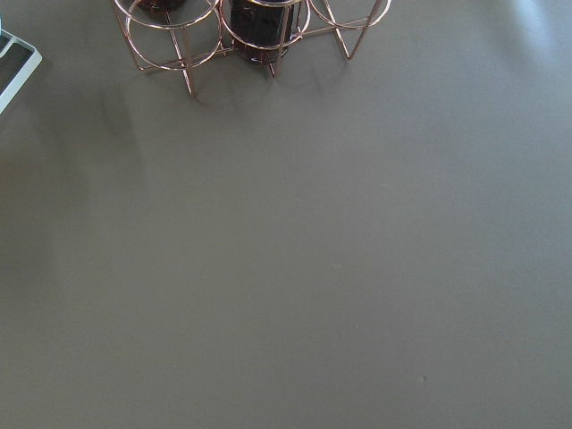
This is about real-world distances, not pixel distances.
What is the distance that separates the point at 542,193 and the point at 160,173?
16.17 inches

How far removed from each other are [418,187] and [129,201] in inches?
11.60

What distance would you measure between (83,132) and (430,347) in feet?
1.312

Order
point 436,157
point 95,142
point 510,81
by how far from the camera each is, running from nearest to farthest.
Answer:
point 95,142, point 436,157, point 510,81

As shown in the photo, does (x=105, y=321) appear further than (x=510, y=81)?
No

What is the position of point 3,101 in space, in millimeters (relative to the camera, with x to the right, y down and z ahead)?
(-272, -111, 397)

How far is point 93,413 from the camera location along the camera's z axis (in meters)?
0.359

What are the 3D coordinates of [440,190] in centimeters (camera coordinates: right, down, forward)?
(16.4, -2.8, 44.4)

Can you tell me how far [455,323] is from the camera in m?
0.418

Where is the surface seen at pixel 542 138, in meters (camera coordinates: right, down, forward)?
(0.292, -0.090, 0.474)

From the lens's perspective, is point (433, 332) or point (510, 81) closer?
point (433, 332)

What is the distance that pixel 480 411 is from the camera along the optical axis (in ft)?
1.326

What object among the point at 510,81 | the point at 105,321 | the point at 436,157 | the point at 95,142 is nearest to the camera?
the point at 105,321

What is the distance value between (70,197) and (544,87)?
53.5 cm

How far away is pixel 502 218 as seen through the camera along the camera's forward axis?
17.63 inches

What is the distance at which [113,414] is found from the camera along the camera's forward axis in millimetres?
361

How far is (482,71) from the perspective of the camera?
1.578ft

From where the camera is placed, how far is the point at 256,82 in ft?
1.446

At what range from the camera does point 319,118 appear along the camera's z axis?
0.442 m

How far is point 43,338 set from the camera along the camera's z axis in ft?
1.198

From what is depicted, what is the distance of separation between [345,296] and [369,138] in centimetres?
16.9

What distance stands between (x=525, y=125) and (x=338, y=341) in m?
0.326

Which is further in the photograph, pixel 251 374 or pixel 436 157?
pixel 436 157
